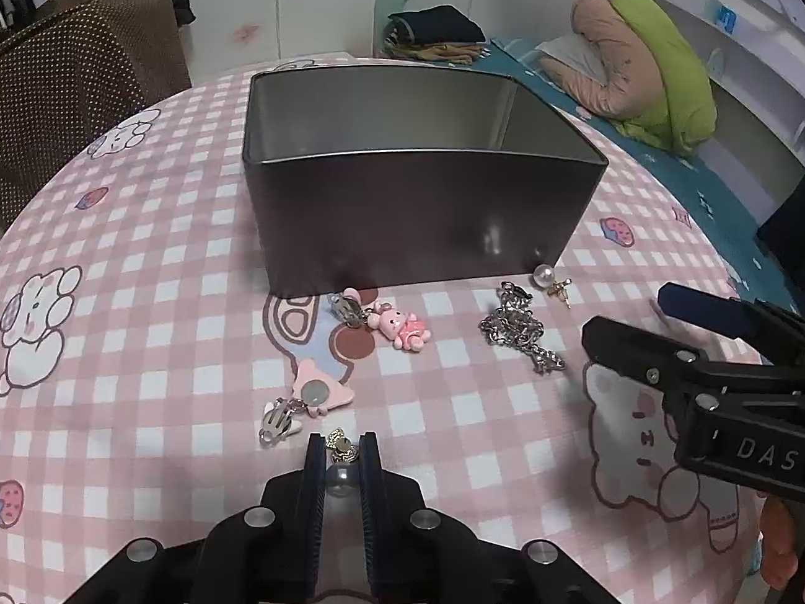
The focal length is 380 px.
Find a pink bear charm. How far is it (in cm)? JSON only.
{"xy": [406, 332], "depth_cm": 15.0}
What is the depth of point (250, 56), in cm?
111.5
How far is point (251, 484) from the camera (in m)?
0.124
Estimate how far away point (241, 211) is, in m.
0.193
